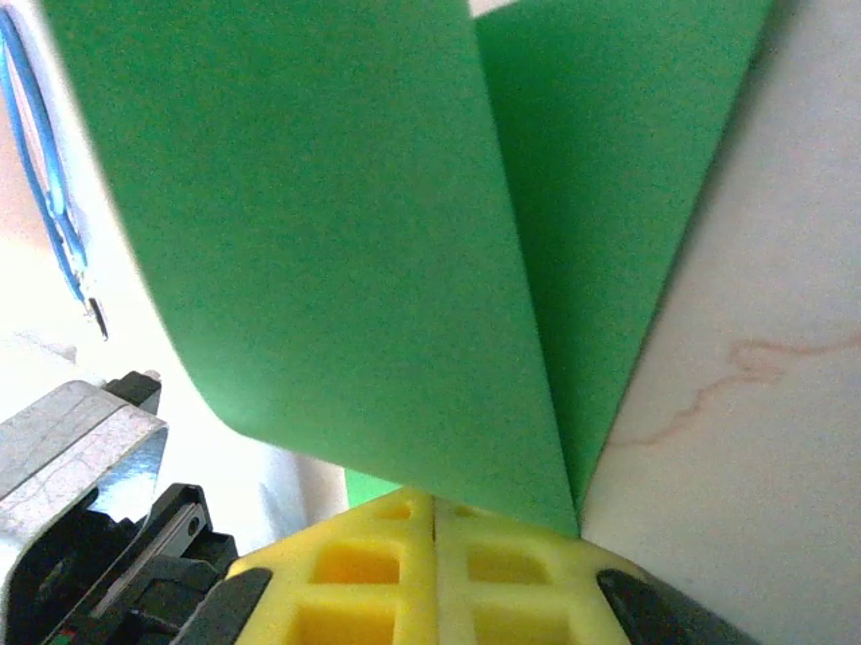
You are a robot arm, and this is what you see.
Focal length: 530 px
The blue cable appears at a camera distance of 50.7 centimeters.
